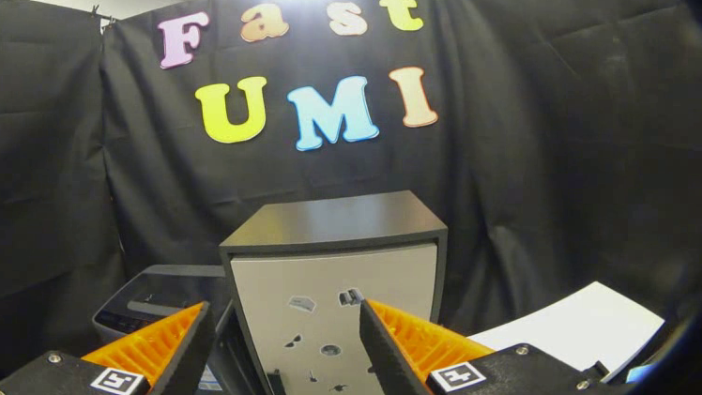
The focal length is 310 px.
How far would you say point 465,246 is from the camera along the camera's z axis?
51.08 inches

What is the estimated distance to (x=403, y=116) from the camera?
1.242 metres

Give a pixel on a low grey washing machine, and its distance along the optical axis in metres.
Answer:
[151,307], 0.608 metres

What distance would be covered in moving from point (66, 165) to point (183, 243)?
0.651 meters

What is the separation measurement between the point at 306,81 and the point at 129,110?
0.813 meters

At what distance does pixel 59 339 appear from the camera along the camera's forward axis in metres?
0.652

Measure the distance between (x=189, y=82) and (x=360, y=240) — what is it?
47.18 inches

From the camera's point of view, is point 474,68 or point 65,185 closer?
point 65,185

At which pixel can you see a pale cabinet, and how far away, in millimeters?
[334, 316], 495 millimeters

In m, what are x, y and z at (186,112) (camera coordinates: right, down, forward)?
(-0.706, -0.427, 1.150)

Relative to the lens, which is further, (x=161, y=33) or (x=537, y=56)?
(x=161, y=33)

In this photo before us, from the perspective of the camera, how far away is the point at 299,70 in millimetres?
1208

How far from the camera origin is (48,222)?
719 millimetres

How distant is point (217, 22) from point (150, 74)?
43.2 cm

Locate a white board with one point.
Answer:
[583,326]

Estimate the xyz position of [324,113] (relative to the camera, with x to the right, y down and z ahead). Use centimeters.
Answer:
(-10.3, -39.7, 123.3)

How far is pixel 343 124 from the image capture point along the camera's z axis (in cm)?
124.0

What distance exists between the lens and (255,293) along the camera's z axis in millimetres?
491

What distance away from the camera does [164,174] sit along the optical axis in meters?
1.146
